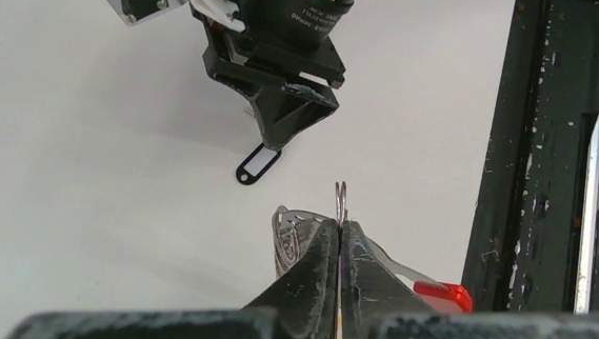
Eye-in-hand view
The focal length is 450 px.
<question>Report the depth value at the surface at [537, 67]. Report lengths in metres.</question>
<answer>0.411</answer>
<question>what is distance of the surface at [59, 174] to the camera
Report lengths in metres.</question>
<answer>0.437</answer>
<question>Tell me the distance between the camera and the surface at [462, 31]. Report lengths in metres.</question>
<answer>0.442</answer>
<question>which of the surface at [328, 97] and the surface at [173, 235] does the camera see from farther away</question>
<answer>surface at [173, 235]</answer>
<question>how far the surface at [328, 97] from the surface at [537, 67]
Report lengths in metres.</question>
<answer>0.225</answer>
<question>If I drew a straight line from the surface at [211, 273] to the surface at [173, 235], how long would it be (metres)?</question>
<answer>0.049</answer>
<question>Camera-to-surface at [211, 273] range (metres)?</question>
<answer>0.374</answer>
